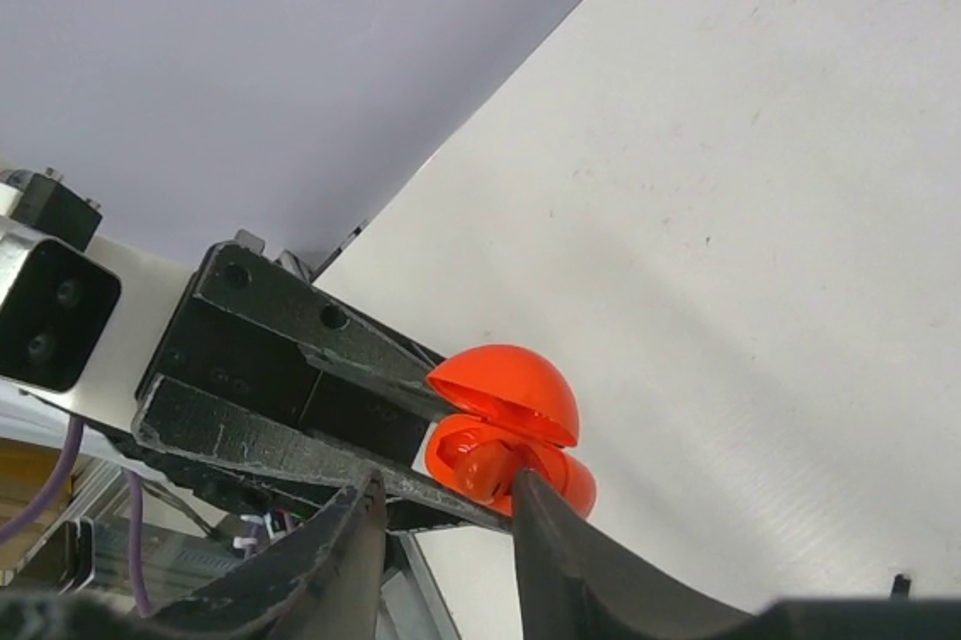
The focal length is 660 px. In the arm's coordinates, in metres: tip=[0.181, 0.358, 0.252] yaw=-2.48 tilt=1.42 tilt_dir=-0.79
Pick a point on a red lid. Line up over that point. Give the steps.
Red lid: pixel (508, 384)
Where the gripper would land: (740, 632)
Gap right in the picture ~ 0.013 m (measured parallel to the ground, though from here the point appears left of the landing spot)
Gap up in the picture ~ 0.024 m
Picture right, in the arm's axes = (cos(yaw), sin(yaw)) = (cos(-2.48), sin(-2.48)) = (-0.789, -0.614)
Picture up, in the arm's axes = (-sin(yaw), cos(yaw)) = (0.614, -0.789)
Move = gap right * picture right + gap up * picture up = 0.013 * (-0.789, -0.614) + 0.024 * (0.614, -0.789) = (0.004, -0.027) m
Goal = tip + move = (0.181, 0.358) + (0.004, -0.027) = (0.185, 0.331) m
Distance to move = sqrt(0.004**2 + (-0.027)**2) = 0.027 m
Already lined up (within 0.02 m)? 0.027 >= 0.02, so no
